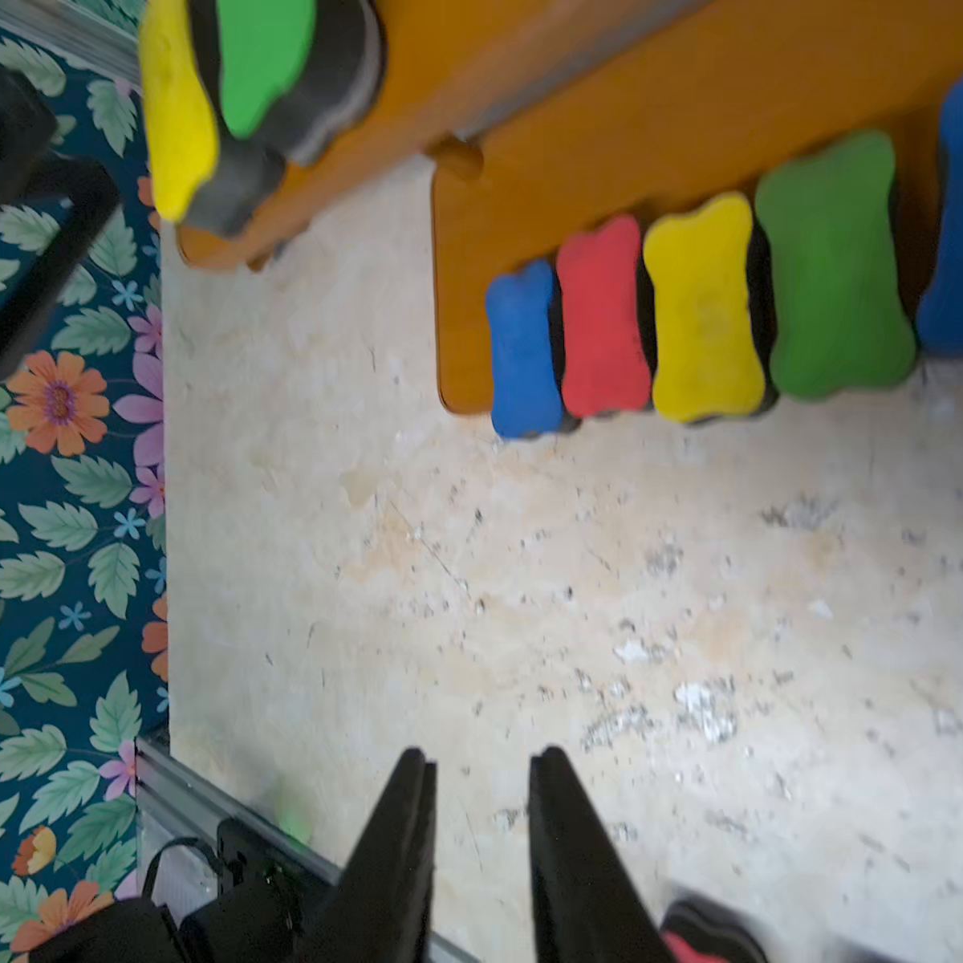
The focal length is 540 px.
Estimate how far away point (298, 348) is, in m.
0.403
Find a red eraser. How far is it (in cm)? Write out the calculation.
Location: (609, 379)
Edges: (595, 231), (608, 411)
Span in pixels = √((608 - 595)² + (411 - 231)²) = 180 px
Real span ≈ 6.7 cm
Depth = focal length · real span / span in pixels = 540 · 6.7 / 180 = 20.1 cm
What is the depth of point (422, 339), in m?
0.318
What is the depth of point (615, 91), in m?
0.232
